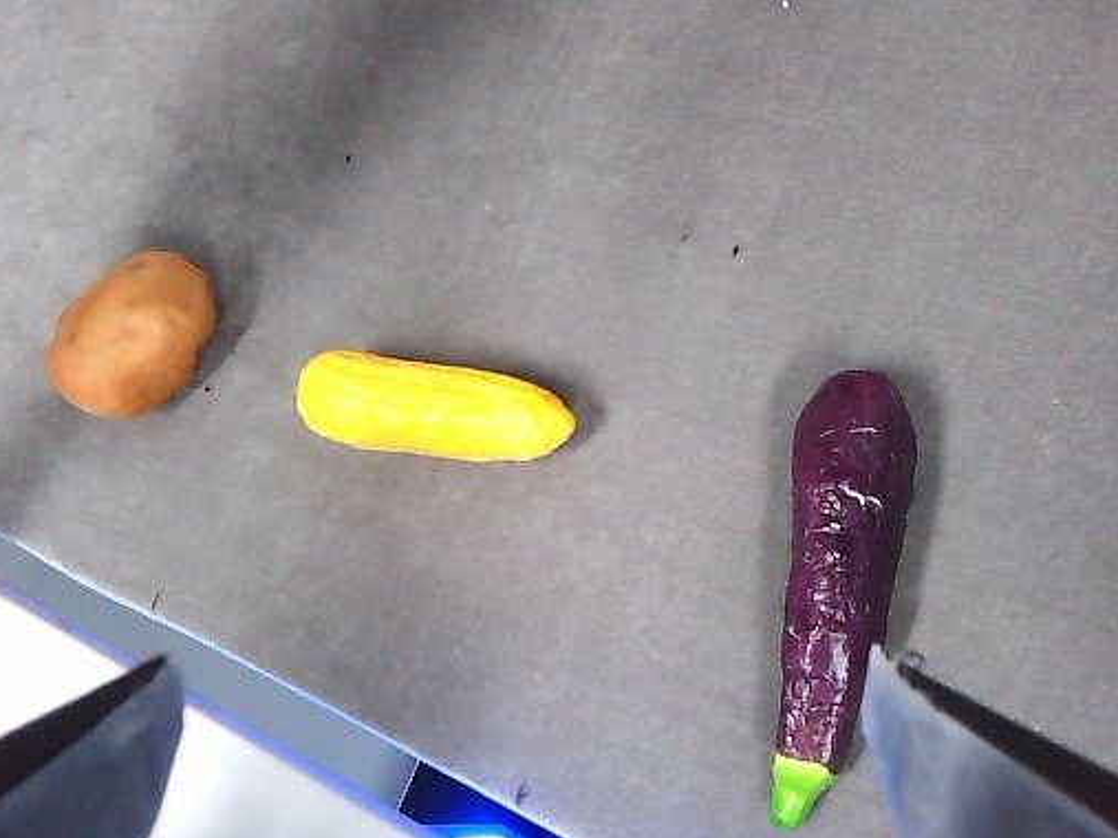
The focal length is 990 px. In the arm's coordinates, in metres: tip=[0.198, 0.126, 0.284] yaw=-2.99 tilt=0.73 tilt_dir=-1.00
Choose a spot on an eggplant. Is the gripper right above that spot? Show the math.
Eggplant: at (843, 559)
Where the gripper would land: (769, 746)
Error right in the picture ≈ 0.032 m
Error up in the picture ≈ 0.063 m
Picture right, in the arm's axes = (cos(yaw), sin(yaw)) = (cos(-2.99), sin(-2.99)) = (-0.989, -0.151)
Picture up, in the arm's axes = (-sin(yaw), cos(yaw)) = (0.151, -0.989)
Move = error right × picture right + error up × picture up = 0.032 × (-0.989, -0.151) + 0.063 × (0.151, -0.989) = (-0.022, -0.067) m
Goal = tip + move = (0.198, 0.126) + (-0.022, -0.067) = (0.176, 0.059) m
Length of the move = √((-0.022)² + (-0.067)²) = 0.071 m
Lined up (within 0.02 m)? 0.071 ≥ 0.02, so no
